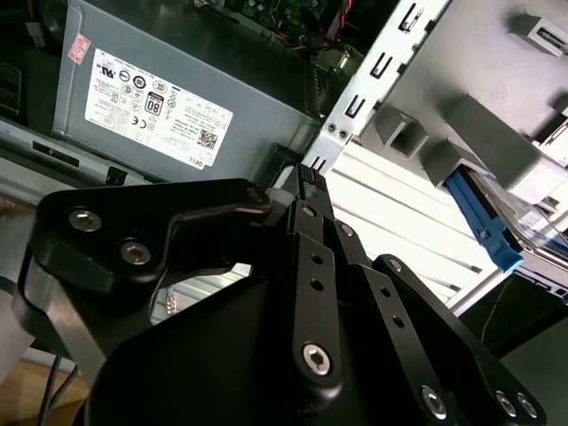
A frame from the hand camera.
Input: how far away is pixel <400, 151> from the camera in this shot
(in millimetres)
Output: I'd say 321 millimetres.
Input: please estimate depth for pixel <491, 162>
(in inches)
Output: 9.9 inches from the camera.
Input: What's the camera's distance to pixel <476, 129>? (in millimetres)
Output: Maybe 290 millimetres.
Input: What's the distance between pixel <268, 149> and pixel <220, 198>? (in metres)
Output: Looks like 0.106 metres.
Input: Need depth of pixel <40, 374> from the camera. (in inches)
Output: That's 35.8 inches.
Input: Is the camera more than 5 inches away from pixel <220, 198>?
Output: no
